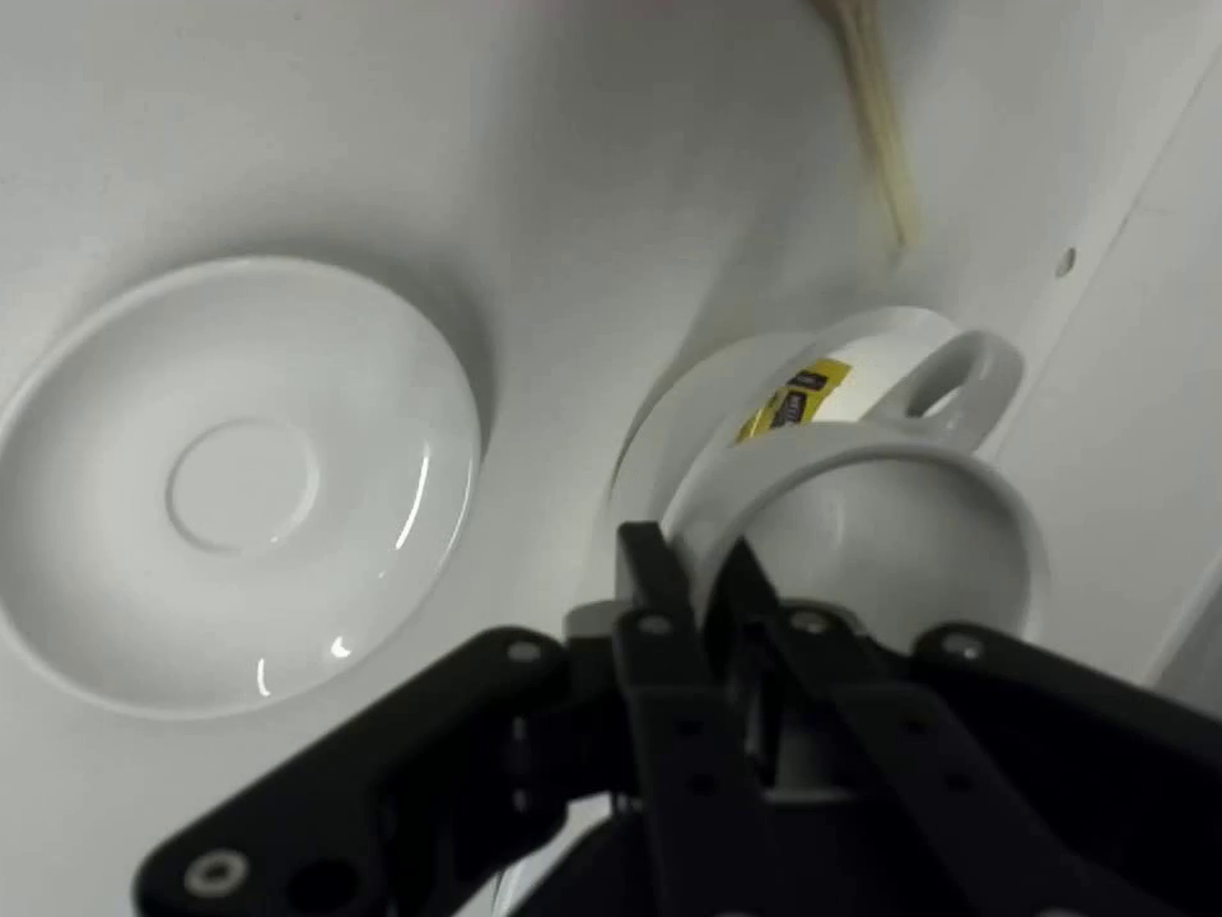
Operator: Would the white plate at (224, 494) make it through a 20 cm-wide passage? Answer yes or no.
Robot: Yes.
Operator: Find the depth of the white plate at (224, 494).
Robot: 23.2 cm.
